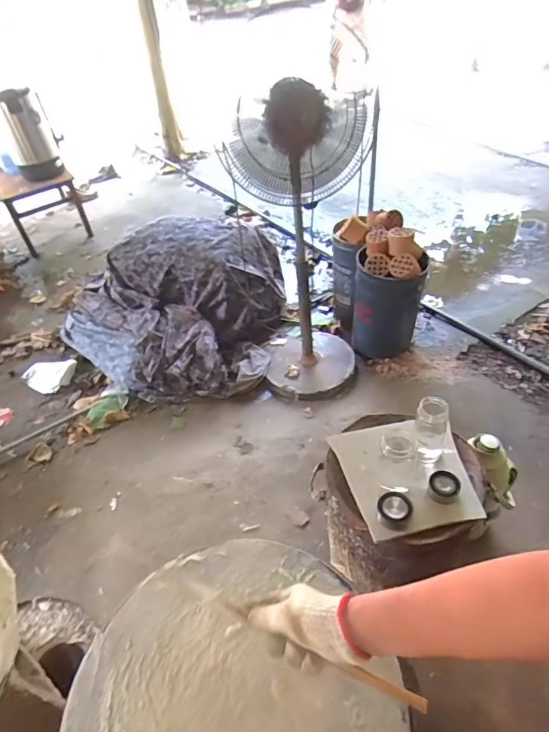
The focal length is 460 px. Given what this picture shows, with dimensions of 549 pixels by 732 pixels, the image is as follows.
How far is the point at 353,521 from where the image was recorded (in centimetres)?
102.9

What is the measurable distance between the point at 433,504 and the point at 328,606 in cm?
63.3

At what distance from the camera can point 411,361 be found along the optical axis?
215.0cm

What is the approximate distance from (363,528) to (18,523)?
1329mm

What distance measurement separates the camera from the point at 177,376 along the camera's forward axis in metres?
2.033

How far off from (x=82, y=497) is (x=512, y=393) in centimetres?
180.5

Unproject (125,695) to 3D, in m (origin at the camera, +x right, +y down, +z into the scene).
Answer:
(-0.177, 0.393, 0.547)

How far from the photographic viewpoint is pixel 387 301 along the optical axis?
1.984m

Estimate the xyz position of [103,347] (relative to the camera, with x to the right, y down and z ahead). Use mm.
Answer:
(-843, -93, 2254)

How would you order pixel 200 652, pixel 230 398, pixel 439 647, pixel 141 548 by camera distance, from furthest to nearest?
1. pixel 230 398
2. pixel 141 548
3. pixel 200 652
4. pixel 439 647

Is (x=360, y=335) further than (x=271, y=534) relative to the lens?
Yes

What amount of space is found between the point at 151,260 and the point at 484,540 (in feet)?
6.074

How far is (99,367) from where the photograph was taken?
7.380ft

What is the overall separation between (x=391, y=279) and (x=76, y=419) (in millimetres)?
1493

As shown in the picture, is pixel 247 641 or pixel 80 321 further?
pixel 80 321

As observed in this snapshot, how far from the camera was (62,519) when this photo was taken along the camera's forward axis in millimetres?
1677

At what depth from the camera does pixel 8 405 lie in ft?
7.097

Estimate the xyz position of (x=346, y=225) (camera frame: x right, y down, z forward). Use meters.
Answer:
(0.324, -0.632, 2.058)

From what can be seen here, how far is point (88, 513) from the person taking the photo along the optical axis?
1696mm

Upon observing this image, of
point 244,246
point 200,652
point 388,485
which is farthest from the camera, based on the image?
point 244,246

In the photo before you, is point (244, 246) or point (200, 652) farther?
point (244, 246)

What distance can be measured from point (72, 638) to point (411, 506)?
30.58 inches

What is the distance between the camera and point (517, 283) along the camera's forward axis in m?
2.612
